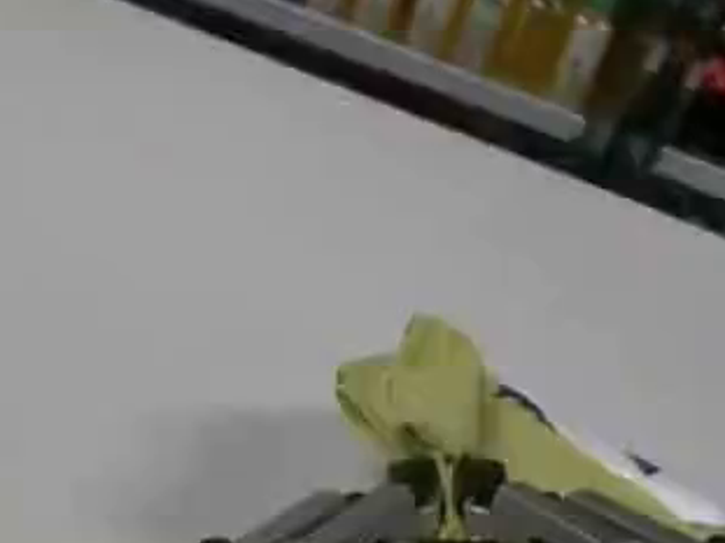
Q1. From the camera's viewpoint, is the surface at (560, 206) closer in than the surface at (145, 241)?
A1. nope

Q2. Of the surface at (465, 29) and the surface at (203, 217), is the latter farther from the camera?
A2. nope

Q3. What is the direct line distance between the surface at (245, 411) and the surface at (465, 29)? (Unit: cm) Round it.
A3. 91 cm

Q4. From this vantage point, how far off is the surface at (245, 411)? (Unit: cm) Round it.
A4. 27 cm

